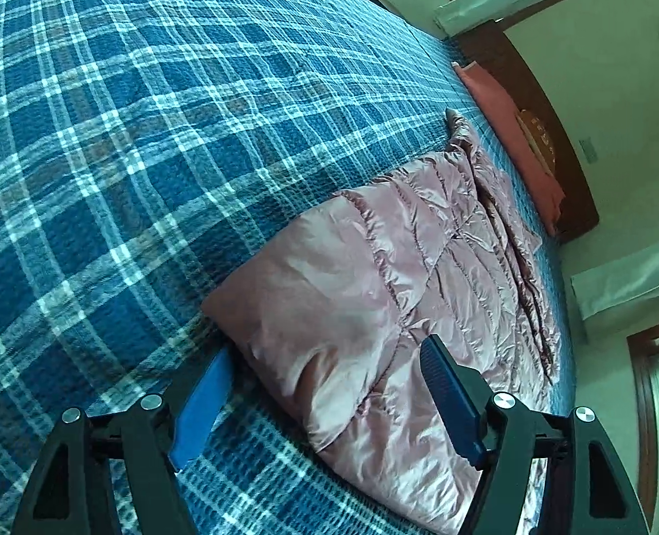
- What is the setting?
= A bedroom
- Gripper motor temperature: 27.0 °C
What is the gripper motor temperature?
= The gripper motor temperature is 27.0 °C.
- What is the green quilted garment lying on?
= The quilted garment is pink, not green; it's on plaid bedding.
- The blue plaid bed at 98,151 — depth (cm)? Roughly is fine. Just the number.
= 11
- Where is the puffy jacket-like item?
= It is lying on top of the plaid bedding.
